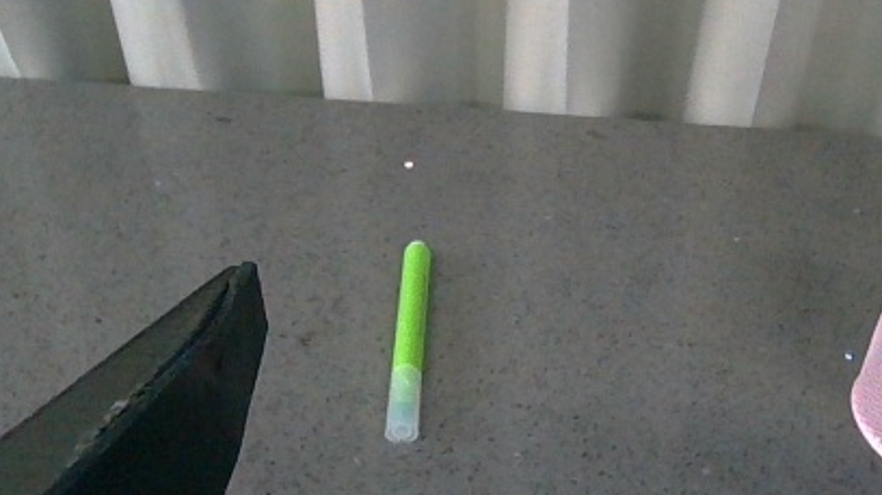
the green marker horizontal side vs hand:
Left
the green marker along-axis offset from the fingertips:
243 mm
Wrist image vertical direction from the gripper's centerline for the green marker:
Down
